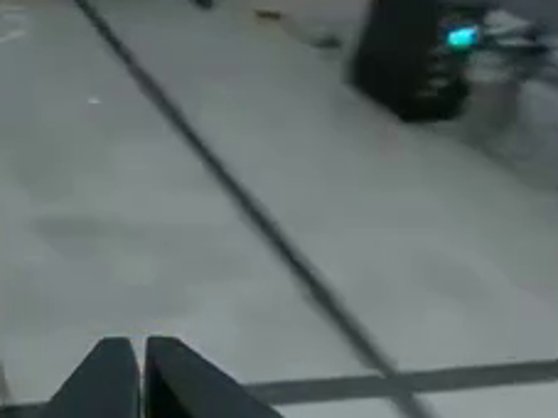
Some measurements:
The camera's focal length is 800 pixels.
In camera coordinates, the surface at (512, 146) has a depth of 3.39 m.
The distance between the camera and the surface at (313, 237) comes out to 2.36 m.
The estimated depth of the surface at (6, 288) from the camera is 1.78 m.
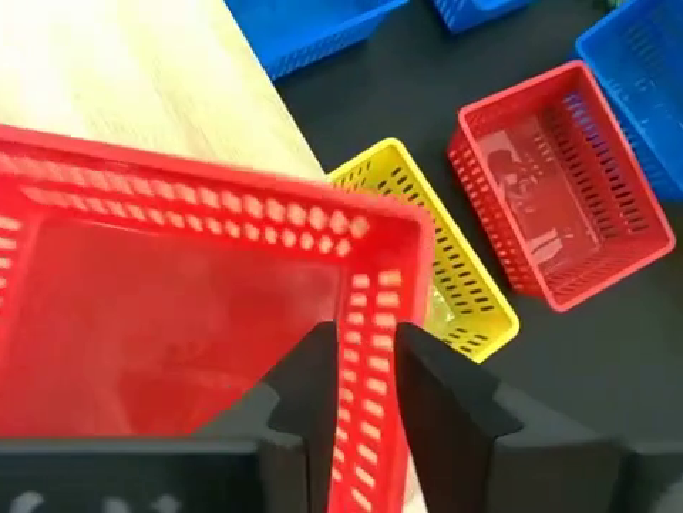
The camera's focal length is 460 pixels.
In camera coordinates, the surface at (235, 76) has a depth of 0.20 m.
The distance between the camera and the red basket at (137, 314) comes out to 0.17 m.
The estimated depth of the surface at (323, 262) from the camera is 0.18 m.
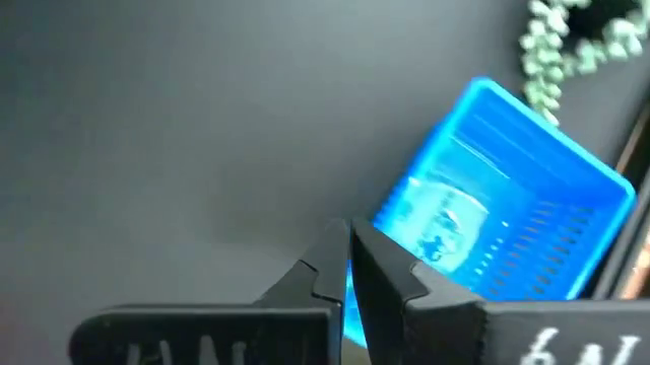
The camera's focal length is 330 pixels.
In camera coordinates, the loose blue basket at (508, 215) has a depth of 0.24 m.
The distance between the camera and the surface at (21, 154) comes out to 0.21 m.
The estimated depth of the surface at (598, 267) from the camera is 0.24 m.
